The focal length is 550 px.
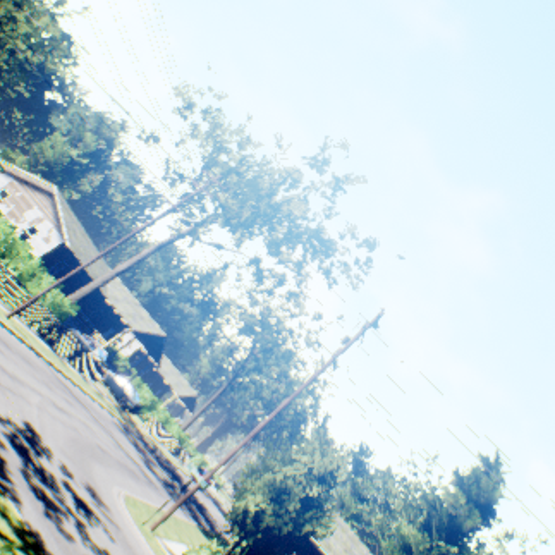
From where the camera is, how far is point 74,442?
2116cm

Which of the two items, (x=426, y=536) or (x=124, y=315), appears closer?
(x=426, y=536)

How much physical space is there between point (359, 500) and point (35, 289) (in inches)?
2131

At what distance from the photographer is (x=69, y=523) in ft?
46.0

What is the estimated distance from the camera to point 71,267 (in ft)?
172

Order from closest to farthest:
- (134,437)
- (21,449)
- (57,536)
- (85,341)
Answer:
(57,536) < (21,449) < (134,437) < (85,341)

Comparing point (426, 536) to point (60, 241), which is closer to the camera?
point (426, 536)

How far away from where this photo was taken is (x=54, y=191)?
51.8 m

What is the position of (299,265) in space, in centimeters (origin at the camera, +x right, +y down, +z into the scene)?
(197, -116, 4090)

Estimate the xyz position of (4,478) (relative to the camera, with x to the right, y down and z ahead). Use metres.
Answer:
(-5.09, 3.73, 12.25)

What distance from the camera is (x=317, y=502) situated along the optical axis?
972 inches

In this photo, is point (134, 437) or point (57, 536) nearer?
point (57, 536)

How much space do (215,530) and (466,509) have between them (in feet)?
64.0

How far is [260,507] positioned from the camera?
22.3 metres

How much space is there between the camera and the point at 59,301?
34.4 m

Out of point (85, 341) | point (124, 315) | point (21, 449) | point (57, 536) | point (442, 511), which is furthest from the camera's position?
point (124, 315)

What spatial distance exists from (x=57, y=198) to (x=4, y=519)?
145 ft

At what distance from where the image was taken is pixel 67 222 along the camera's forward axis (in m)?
50.8

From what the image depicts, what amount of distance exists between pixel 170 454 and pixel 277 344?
1543 centimetres

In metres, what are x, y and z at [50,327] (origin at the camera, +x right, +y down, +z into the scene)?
(-12.36, 2.43, 34.25)

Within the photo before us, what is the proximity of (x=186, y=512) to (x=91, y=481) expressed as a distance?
19.4m

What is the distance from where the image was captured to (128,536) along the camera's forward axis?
18.1m

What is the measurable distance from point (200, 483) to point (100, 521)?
236 inches
